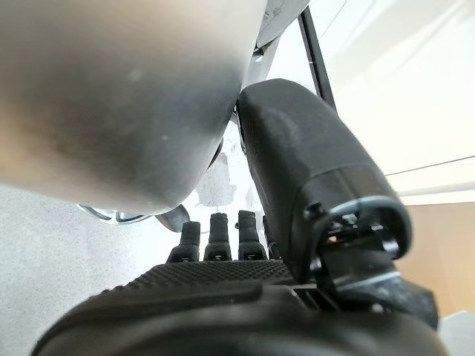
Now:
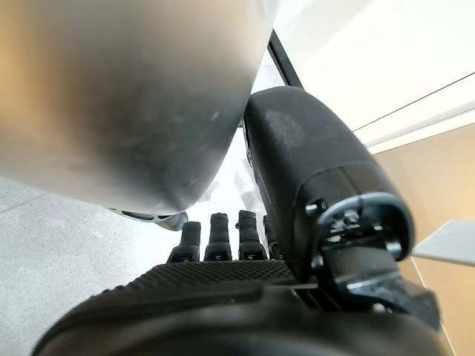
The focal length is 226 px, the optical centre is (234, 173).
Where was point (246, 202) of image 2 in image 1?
hidden
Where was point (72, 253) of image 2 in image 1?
[72, 226]
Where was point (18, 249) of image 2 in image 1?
[25, 209]
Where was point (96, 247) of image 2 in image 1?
[95, 226]
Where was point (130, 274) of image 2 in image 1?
[119, 261]
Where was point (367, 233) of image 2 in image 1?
on the gripper
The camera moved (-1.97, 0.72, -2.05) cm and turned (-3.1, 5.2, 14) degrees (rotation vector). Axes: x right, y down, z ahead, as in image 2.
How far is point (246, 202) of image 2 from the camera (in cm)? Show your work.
In image 1: hidden, so can't triangulate
Depth ≈ 69.3 cm
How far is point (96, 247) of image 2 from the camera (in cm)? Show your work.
In image 1: (95, 226)
Lens distortion: small
With the camera's turn undone = (95, 226) rotated by (3.1, -5.2, -14) degrees = (84, 252)
Parallax in x = 84 − 96 = -12 px
Pixels from centre = 84 − 234 = -150 px
Depth = (focal length × move right − pixels from centre × move ahead) ÷ parallax = (226 × (-1.97) − (-150) × (-2.05)) ÷ (-12) = (-445.22 − 307.5) ÷ (-12) = -752.72 ÷ (-12) = 62.7 cm
